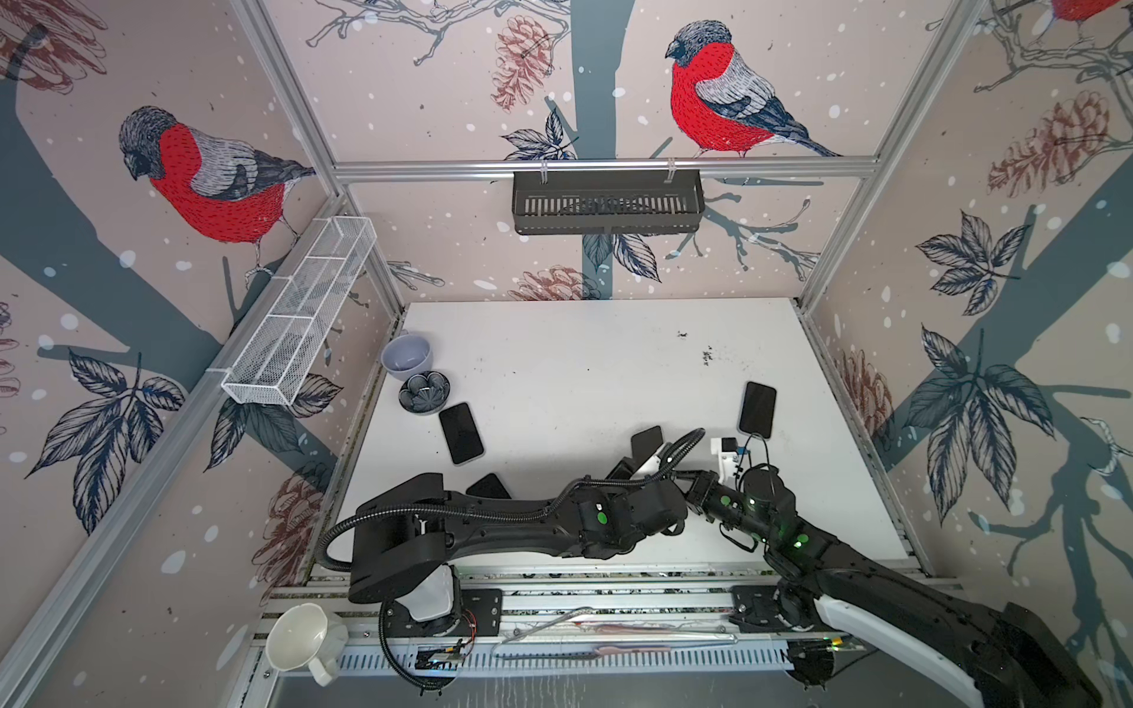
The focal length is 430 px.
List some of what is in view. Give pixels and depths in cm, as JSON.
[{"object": "black phone", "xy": [465, 443], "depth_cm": 95.8}, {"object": "black phone right side", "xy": [757, 412], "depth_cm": 98.8}, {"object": "aluminium front rail", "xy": [673, 622], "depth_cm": 73.7}, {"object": "black phone", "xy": [489, 485], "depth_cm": 89.4}]
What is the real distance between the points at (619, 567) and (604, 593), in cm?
5.5
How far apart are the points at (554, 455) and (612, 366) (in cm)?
28.2
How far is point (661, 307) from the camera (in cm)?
124.6
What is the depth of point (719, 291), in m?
1.284
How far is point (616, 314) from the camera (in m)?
1.230
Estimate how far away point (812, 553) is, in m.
0.613
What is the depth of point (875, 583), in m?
0.542
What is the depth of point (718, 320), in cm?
122.7
